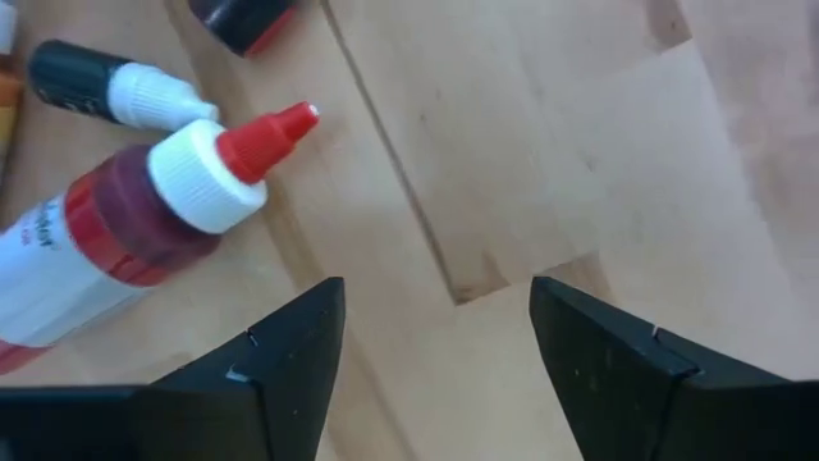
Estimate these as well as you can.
If the photo were rotated 360 degrees, which side would the white cap seen at (155, 101) end up on, right or left?
left
Would turning the camera to the left make the red bottle seen at (141, 218) drift toward the edge of the frame?
no
Panning which way, left or right, would be a mistake if you want the red bottle seen at (141, 218) centred in the shot?
right
